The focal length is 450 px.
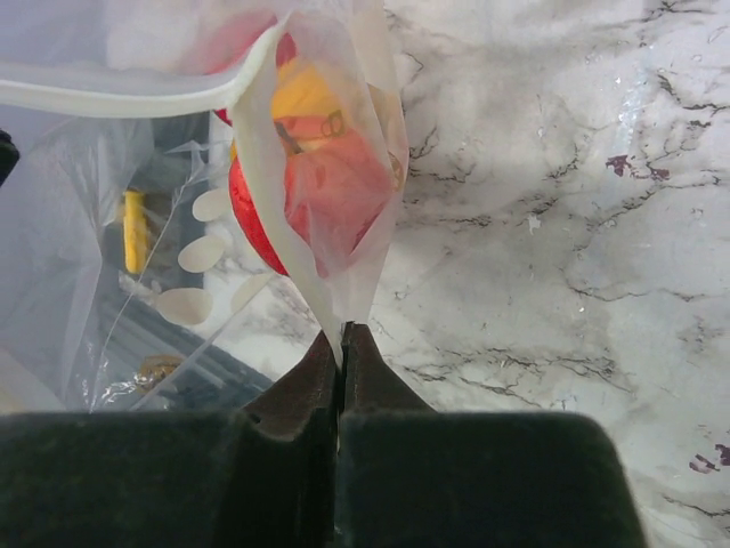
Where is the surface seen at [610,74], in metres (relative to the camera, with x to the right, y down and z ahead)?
(0.107, -0.090, 0.196)

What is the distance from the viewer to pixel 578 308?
0.221m

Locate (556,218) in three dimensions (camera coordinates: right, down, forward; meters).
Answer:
(0.093, -0.029, 0.220)

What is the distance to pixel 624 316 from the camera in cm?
20.9

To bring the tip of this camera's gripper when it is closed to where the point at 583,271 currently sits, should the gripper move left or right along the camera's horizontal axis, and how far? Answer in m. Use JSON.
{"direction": "right", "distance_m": 0.110}

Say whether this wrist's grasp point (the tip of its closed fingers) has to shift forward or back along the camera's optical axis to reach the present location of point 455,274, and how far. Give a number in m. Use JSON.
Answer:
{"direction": "forward", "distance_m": 0.111}

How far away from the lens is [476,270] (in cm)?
25.2

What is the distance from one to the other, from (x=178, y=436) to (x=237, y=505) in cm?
1.0

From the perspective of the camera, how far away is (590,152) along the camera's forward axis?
0.676 feet

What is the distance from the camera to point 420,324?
281 mm

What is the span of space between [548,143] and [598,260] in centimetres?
6.2

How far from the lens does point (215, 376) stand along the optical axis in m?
0.432

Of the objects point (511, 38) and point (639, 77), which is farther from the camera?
point (511, 38)

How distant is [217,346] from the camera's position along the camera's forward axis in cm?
42.2

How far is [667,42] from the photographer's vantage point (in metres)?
0.182

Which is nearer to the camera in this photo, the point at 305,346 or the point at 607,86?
the point at 607,86

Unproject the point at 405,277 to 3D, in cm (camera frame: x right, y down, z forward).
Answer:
(2.3, 0.0, 28.2)

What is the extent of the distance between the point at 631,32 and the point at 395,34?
0.408ft

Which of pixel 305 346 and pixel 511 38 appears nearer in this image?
pixel 511 38

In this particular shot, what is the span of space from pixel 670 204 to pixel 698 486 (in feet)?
0.423

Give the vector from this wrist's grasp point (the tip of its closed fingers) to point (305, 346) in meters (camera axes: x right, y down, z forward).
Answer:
(-0.044, 0.035, 0.204)

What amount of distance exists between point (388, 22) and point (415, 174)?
0.294 feet

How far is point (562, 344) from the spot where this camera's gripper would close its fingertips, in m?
0.133

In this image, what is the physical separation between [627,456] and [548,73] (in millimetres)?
190

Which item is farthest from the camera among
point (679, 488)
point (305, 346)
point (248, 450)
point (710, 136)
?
point (305, 346)

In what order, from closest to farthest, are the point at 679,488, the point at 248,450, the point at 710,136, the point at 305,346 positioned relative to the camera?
the point at 248,450 < the point at 710,136 < the point at 679,488 < the point at 305,346

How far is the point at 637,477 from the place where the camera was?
21.7cm
